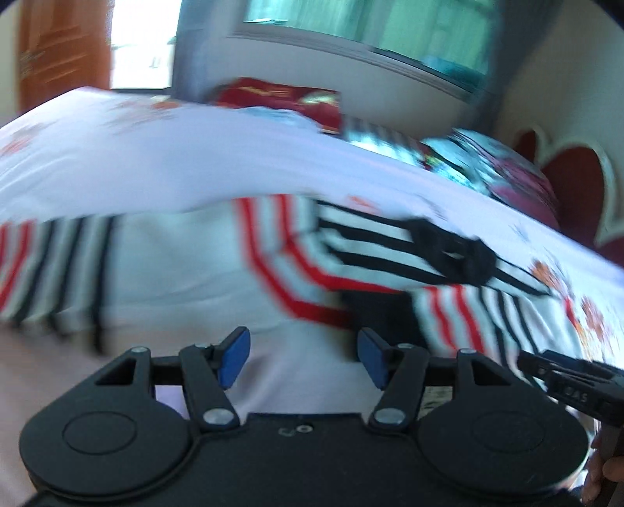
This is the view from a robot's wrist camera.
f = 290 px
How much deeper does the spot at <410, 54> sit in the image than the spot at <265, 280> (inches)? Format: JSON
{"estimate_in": 51.5}
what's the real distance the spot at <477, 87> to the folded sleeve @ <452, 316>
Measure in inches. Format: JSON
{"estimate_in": 78.0}
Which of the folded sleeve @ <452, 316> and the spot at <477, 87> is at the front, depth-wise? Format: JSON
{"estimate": "folded sleeve @ <452, 316>"}
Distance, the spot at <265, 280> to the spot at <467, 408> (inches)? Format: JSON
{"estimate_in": 7.7}
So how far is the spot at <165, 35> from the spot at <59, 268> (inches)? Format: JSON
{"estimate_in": 145.9}
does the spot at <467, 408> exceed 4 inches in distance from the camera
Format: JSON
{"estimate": false}
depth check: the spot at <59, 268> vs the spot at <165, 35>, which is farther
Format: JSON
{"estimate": "spot at <165, 35>"}
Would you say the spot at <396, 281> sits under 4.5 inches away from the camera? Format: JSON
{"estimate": false}
